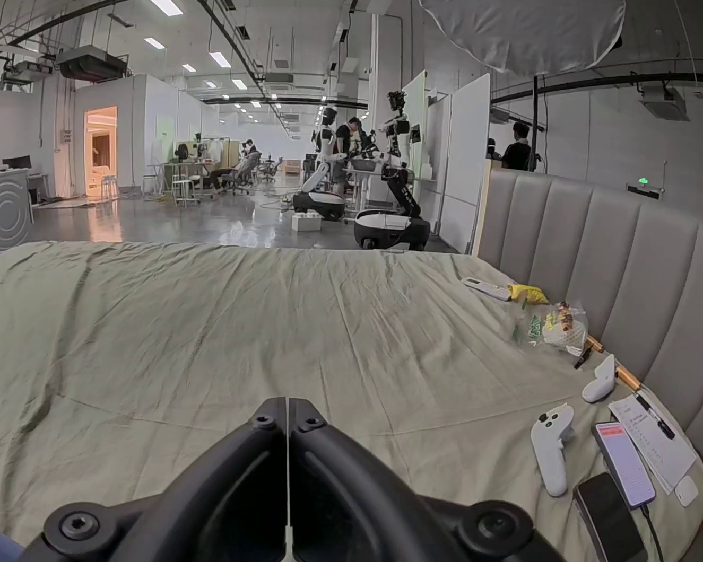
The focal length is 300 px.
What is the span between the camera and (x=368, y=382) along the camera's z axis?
1.402 ft

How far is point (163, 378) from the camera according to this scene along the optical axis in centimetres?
34.9

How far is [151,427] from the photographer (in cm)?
27.0

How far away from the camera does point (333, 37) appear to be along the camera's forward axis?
5.791 m

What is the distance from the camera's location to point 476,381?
45.1 cm

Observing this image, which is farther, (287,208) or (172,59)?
(172,59)

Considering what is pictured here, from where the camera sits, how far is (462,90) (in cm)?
269.3

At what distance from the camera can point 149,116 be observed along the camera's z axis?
16.646 ft

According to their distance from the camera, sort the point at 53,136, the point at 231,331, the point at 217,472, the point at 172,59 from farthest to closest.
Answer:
the point at 172,59
the point at 53,136
the point at 231,331
the point at 217,472

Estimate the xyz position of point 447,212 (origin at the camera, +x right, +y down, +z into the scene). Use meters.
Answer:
(1.129, -0.773, 3.358)

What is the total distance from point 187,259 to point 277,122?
22.665 ft

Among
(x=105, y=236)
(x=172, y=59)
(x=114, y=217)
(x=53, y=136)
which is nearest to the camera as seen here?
(x=105, y=236)

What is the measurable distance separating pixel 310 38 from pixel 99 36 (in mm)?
5155

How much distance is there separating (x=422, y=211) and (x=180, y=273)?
3779mm

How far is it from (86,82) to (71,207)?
3589 millimetres

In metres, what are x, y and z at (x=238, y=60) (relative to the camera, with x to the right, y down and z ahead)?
(-2.560, -5.604, 5.853)

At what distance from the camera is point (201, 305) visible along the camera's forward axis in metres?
0.559

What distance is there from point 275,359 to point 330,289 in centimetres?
30.0

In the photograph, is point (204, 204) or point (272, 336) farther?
point (204, 204)

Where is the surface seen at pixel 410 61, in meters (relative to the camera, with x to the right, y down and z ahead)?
(1.460, -4.473, 5.149)

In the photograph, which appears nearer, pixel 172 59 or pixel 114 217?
pixel 114 217

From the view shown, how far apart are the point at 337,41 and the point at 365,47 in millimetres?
759

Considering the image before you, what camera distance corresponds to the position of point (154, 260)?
75.8 centimetres
